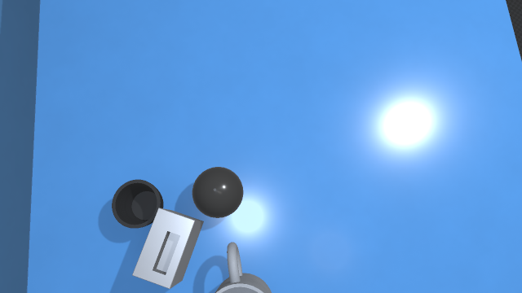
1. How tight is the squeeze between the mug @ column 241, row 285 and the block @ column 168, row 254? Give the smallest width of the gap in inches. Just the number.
1.5
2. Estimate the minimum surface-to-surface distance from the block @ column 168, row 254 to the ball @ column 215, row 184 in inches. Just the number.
0.3
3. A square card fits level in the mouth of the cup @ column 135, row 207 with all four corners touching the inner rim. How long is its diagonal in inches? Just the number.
1.8
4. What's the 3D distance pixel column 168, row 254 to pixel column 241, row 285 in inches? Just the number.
3.5
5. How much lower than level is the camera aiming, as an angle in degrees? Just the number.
78
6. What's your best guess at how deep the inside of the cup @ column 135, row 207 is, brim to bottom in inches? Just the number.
1.4
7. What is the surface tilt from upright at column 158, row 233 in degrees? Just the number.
90
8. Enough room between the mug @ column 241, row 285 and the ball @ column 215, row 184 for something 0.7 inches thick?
yes
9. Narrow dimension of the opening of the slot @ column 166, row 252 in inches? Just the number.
0.6
